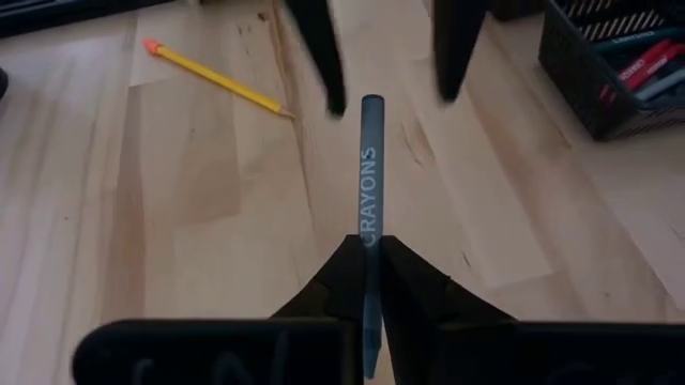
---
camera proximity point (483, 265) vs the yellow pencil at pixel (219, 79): point (483, 265)
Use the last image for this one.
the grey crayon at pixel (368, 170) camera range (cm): 11
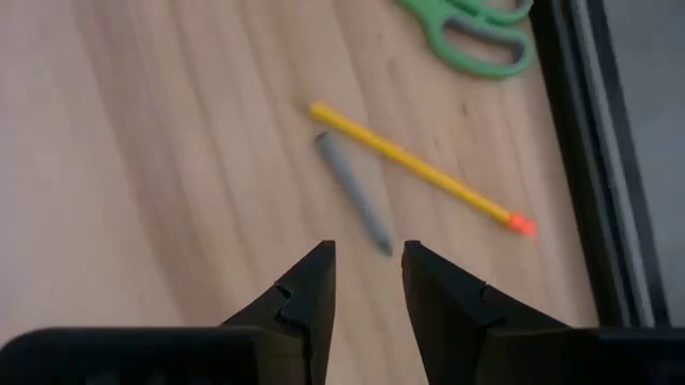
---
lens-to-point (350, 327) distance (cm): 22
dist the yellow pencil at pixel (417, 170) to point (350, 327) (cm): 11
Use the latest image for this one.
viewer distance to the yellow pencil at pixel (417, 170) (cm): 22
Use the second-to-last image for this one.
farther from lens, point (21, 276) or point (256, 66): point (256, 66)
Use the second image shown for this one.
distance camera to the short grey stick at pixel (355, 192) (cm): 22
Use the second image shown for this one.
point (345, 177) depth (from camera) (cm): 21
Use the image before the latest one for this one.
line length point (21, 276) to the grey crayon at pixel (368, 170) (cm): 26
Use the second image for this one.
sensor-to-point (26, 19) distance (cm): 18
